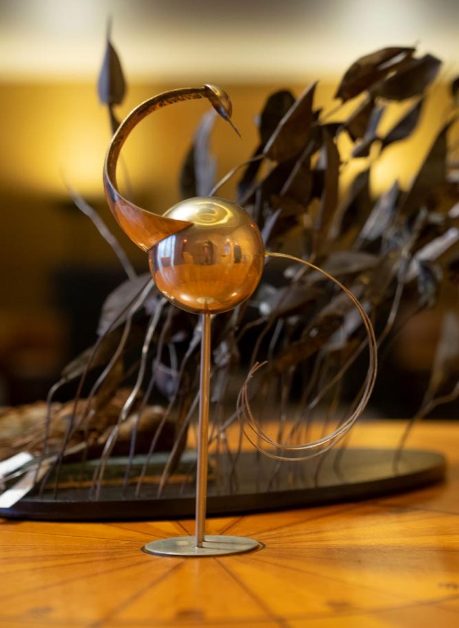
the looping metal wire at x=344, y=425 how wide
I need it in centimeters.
It's about 7.5 centimeters across.
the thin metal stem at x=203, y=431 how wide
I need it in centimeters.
It's about 0.5 centimeters across.
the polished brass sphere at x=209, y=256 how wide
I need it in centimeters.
It's about 7.4 centimeters across.
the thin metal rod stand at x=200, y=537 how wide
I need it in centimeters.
It's about 0.6 centimeters across.
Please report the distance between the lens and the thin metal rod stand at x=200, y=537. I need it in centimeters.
Roughly 85.1 centimeters from the viewpoint.
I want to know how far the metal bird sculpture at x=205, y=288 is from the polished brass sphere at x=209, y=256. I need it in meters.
My estimate is 0.022 meters.
